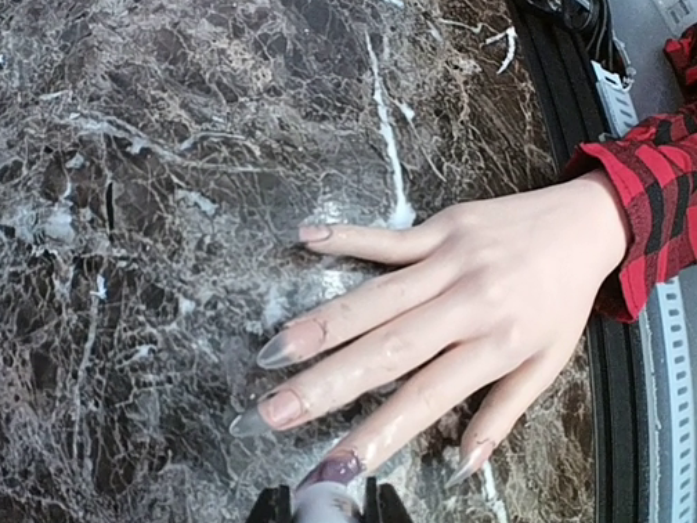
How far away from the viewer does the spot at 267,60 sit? Estimated at 19.0 cm.
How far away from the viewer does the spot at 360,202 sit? Estimated at 19.0 cm.
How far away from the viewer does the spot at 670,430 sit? Estimated at 24.9 cm.
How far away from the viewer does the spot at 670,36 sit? Estimated at 44.8 cm.
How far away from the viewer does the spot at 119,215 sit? Estimated at 14.8 cm.
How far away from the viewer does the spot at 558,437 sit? Estimated at 20.7 cm.
